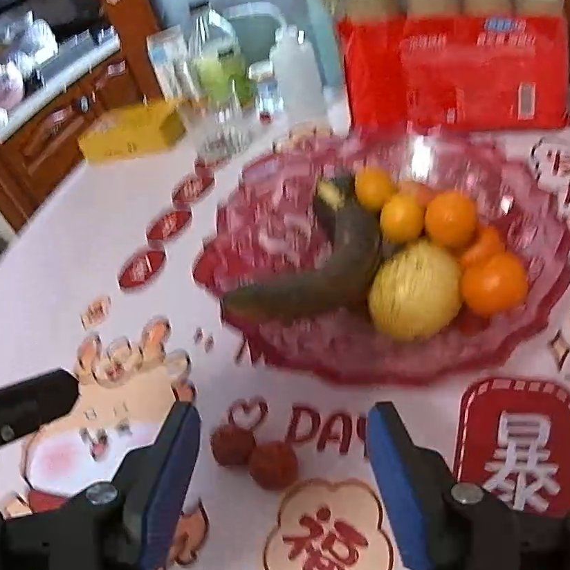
Would moving the red drink pack left or right bring it to the horizontal centre of the image? -> left
Would a person carrying the darkened banana over to the red drink pack have to move it toward the right or the left side of the photo? -> right
With respect to the picture, does the red drink pack head down or up to reach the darkened banana? -> down
To land on the pale yellow round fruit seen at [412, 288], should the red drink pack move up or down on screen? -> down
Does the pale yellow round fruit seen at [412, 288] come in narrower than 150 millimetres? -> yes
